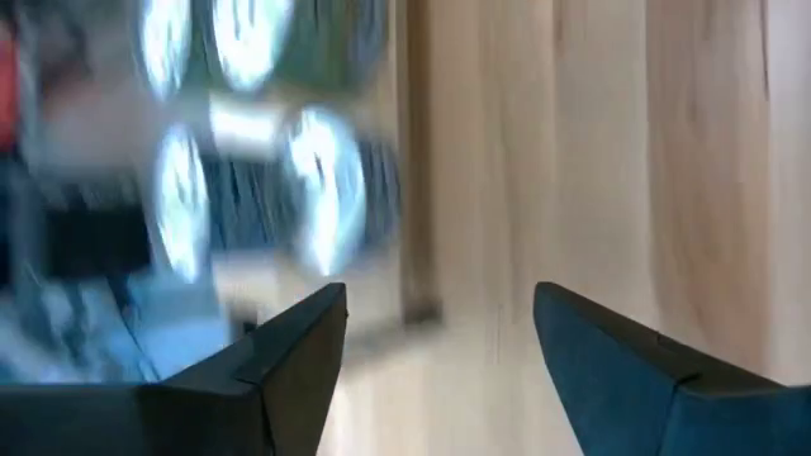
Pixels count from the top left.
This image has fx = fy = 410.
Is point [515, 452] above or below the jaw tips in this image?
In the image, point [515, 452] is below the jaw tips.
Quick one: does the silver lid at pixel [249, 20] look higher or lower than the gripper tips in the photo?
In the photo, the silver lid at pixel [249, 20] appears higher than the gripper tips.
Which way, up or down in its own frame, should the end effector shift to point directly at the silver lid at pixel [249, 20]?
Move up.
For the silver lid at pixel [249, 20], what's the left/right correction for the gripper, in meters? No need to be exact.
It's 0.09 m to the left.
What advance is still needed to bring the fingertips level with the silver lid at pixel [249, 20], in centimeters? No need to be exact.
About 13 cm.
